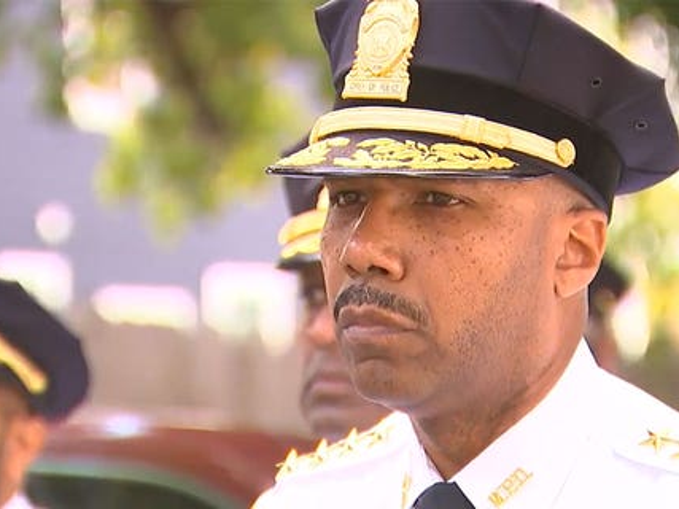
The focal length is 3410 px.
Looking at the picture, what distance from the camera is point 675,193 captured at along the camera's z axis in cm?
2356

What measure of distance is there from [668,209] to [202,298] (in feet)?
79.4

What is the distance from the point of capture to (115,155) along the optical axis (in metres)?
31.8

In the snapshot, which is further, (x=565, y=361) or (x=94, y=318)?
(x=94, y=318)

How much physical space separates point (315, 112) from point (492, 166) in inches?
1207

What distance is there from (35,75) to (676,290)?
1760 cm

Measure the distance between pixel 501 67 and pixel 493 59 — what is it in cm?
2

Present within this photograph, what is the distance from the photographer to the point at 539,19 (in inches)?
198

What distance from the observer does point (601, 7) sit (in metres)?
14.5

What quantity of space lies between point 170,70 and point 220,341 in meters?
2.75

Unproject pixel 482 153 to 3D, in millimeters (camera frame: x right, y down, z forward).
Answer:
(203, -143, 4834)

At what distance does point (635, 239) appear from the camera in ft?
75.8

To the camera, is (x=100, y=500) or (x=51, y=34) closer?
(x=100, y=500)

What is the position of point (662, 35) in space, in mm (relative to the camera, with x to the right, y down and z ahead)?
(1240, -840, 13090)

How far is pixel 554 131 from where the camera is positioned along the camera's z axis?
198 inches

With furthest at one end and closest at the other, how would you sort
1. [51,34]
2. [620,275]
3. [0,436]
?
1. [51,34]
2. [620,275]
3. [0,436]

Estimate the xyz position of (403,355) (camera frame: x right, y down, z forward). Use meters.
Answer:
(0.09, 0.14, 4.71)

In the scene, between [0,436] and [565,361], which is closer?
[565,361]

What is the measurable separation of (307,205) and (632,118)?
3329mm

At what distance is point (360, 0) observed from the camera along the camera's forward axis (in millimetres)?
5266

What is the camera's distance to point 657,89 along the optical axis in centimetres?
519

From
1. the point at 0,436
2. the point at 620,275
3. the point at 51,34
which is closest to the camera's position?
the point at 0,436

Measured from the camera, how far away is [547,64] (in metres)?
5.03
